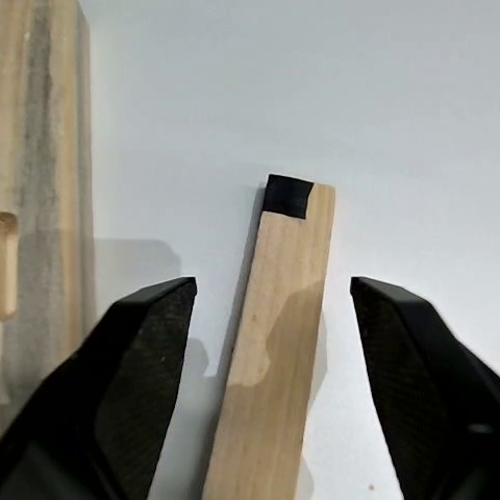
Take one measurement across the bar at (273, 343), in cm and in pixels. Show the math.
True size ≈ 2.7 cm
Opposite edges: (235, 336), (315, 352)
Size in the image = √((315 − 235)² + (352 − 336)²) = 82 px
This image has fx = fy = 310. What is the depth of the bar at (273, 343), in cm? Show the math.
Distance from the camera = focal length × true size ÷ size in the image = 310 × 2.7 ÷ 82 = 10.2 cm
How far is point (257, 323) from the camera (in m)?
0.105
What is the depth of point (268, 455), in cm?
9.7
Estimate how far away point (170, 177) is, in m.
0.125
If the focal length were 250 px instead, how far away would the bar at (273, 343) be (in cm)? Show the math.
Distance from the camera = focal length × true size ÷ size in the image = 250 × 2.7 ÷ 82 = 8.2 cm
